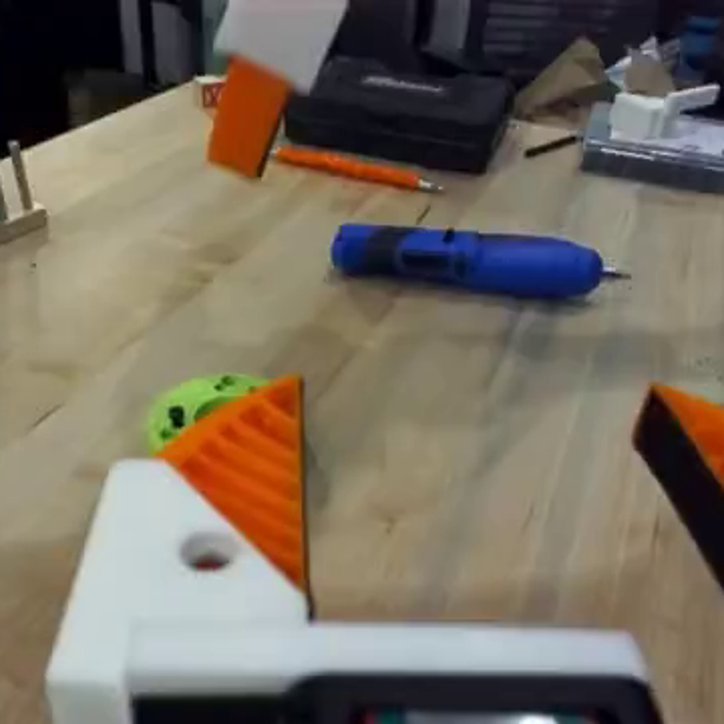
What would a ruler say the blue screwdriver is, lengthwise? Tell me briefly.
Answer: I'd put the blue screwdriver at 0.237 m.
